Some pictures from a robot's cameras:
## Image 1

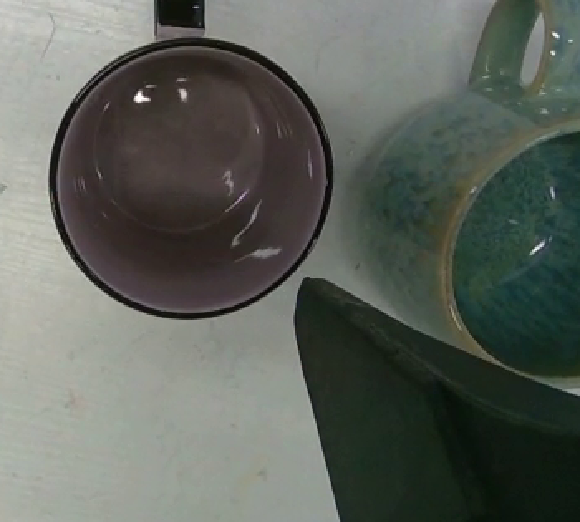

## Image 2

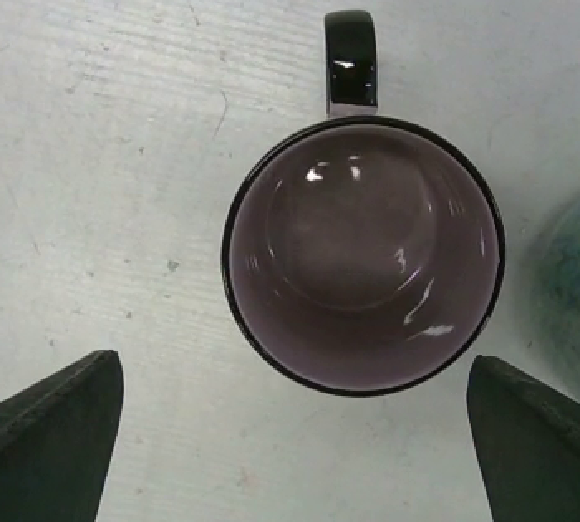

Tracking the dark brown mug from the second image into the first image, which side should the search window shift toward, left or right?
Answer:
left
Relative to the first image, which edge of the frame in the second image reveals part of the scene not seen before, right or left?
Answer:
left
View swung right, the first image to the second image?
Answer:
no
